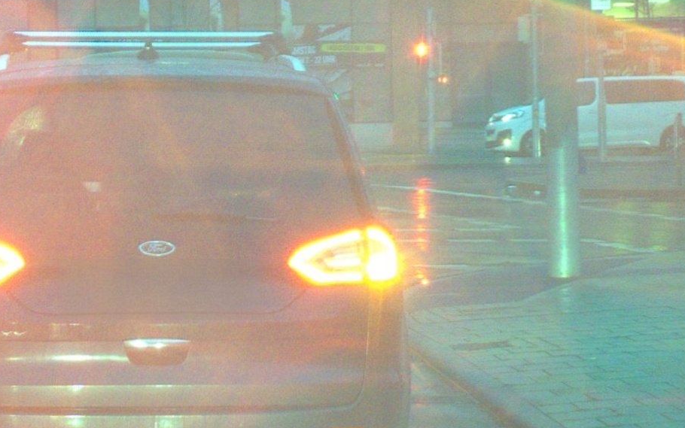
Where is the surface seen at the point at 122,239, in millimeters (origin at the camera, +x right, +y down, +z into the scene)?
(-702, 82, 8210)

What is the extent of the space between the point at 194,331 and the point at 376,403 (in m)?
0.63

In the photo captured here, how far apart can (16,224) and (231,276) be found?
0.71 m

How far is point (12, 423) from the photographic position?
8.19m

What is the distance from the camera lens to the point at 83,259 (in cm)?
823

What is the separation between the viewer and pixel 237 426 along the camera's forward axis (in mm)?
8267

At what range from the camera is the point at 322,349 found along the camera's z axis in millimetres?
8279

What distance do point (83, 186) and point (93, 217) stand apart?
108 millimetres

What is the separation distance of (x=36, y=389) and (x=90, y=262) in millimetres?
438

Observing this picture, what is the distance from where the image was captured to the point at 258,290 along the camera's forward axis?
829 centimetres

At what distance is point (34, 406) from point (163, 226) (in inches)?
27.8

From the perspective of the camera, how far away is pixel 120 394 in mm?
8219

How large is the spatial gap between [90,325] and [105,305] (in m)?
0.10

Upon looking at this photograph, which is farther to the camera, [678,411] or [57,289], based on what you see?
[678,411]

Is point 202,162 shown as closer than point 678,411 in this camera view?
Yes

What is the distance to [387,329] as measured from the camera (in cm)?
837

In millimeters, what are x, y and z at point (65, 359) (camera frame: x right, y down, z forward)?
(-876, 458, 8157)

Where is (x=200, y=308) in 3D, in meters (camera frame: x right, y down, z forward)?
(-0.46, 0.30, 8.26)

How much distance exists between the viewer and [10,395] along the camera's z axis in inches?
325

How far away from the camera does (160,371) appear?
8167 millimetres
